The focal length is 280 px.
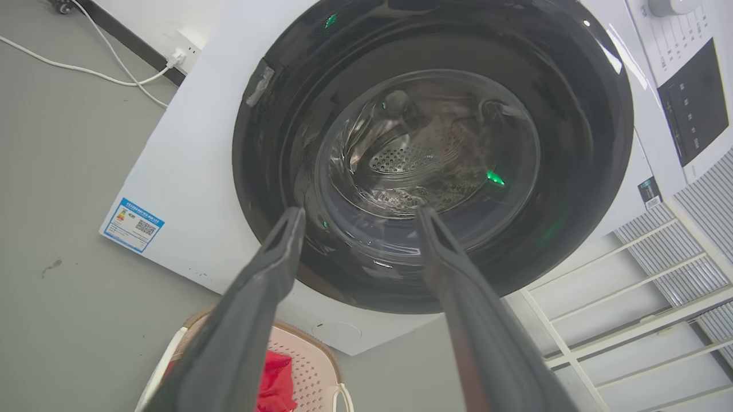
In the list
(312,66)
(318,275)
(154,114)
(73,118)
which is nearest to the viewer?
(312,66)

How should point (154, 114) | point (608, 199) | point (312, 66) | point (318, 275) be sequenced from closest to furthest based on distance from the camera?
point (312, 66) < point (608, 199) < point (318, 275) < point (154, 114)

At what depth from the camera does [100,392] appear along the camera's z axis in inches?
15.04

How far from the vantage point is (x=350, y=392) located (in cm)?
67.7

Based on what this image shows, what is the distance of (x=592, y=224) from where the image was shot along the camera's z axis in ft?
1.24

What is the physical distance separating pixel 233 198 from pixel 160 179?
0.11 metres

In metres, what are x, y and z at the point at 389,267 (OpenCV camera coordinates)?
(0.041, 0.120, 0.479)

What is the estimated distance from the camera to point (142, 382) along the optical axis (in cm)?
42.4

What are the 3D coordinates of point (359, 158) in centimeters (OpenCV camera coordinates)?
(-0.9, -6.0, 43.0)

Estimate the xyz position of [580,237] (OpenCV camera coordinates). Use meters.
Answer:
(0.306, 0.057, 0.390)

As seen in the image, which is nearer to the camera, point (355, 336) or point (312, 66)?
point (312, 66)

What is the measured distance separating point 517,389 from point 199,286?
0.66 m

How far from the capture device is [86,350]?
40.0cm

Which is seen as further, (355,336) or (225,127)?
(355,336)

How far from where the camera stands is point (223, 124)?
0.35 m

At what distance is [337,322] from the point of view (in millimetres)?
630

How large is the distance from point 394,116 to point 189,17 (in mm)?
833

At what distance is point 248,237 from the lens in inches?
18.52

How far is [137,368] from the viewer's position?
0.43m

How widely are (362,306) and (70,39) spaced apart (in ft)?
3.40

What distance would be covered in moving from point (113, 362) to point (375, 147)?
0.52 m

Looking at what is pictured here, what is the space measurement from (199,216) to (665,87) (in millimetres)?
693

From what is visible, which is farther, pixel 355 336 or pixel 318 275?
pixel 355 336
